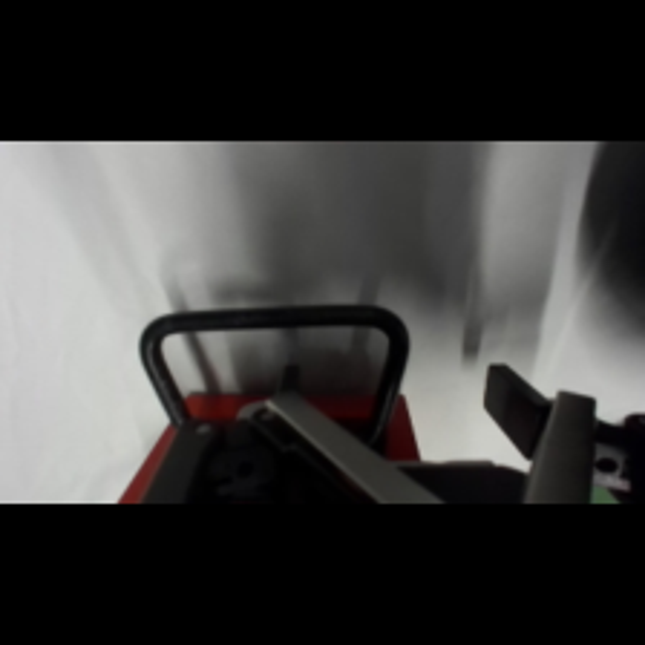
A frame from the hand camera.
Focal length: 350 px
nearer of the point at (107, 329) and the point at (122, 159) ... the point at (122, 159)
nearer of the point at (234, 208) and the point at (56, 361) ... the point at (234, 208)
Euclidean the point at (56, 361)–the point at (525, 413) ... 22.5 cm
line length the point at (122, 159) to the point at (349, 168) ... 9.1 cm
the point at (525, 413) distance to camera ... 12.0 cm
distance from camera to the point at (208, 318) ... 13.3 cm
the point at (349, 168) depth (from camera) ... 13.9 cm
spatial distance the point at (107, 329) to the point at (208, 318) ... 8.0 cm
